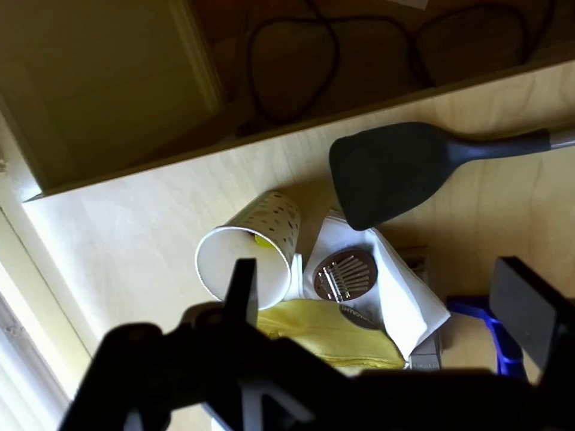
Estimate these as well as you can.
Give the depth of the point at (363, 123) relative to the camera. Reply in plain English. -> As far as I can tell, the point at (363, 123) is 16.2 inches from the camera.
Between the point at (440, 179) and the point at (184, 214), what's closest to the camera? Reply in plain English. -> Between the point at (184, 214) and the point at (440, 179), the nearer to the camera turns out to be the point at (440, 179).
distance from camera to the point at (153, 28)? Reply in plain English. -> In this image, the depth of the point at (153, 28) is roughly 38.9 inches.
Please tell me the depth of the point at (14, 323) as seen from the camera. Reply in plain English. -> The camera's distance to the point at (14, 323) comes out to 22.0 inches.
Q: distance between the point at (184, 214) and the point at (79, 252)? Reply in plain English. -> The distance from the point at (184, 214) to the point at (79, 252) is 6.8 inches.
